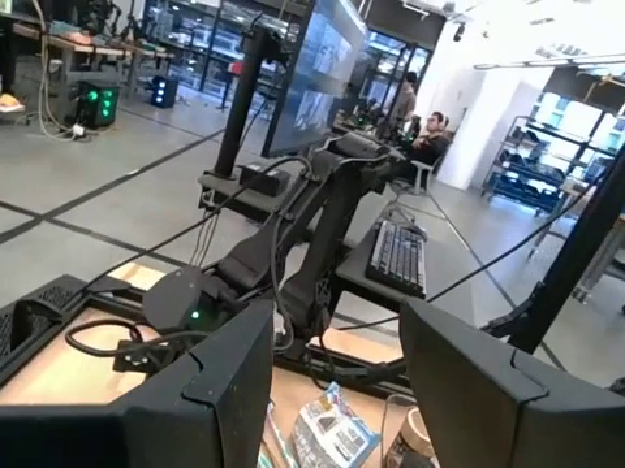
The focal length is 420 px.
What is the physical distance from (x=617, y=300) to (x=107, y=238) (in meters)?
5.235

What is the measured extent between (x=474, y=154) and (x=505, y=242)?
154.7cm

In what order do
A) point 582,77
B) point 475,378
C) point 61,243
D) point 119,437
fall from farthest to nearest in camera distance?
point 582,77 > point 61,243 > point 475,378 > point 119,437

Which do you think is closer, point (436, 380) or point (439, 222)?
point (436, 380)

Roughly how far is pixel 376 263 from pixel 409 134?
3.883 m

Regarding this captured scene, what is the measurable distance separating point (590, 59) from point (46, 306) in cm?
554.3

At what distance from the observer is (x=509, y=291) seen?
3891 mm

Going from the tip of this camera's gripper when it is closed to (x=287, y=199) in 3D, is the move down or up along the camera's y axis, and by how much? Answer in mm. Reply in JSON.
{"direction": "up", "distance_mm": 66}

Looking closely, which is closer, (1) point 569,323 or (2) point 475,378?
(2) point 475,378

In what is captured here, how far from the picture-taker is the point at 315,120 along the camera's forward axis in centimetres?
127.7

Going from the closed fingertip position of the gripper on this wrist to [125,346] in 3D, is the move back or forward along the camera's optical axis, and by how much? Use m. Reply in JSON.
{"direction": "forward", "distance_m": 0.359}

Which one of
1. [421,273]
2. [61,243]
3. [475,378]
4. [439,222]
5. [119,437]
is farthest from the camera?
[439,222]

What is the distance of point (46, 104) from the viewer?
388.1cm

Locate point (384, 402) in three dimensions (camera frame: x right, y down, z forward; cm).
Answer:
(12.8, 29.9, 74.8)

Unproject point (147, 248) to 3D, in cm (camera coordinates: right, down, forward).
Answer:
(-103.9, 9.5, 261.5)

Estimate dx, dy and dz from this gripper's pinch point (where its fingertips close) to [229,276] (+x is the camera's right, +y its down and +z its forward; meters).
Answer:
(-0.109, 0.033, 0.414)

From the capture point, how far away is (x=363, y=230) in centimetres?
119.2

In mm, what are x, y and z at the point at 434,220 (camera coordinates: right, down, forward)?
(1364, -153, 4803)

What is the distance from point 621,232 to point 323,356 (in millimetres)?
4486

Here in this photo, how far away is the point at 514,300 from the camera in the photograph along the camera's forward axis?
377.5cm

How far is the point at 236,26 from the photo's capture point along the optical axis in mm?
5346

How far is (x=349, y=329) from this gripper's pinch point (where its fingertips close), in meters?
0.834

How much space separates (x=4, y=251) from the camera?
83.28 inches

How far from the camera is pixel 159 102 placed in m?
5.506

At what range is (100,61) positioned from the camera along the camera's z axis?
4.571 m

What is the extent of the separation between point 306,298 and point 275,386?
0.507ft

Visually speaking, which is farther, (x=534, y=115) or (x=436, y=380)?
(x=534, y=115)
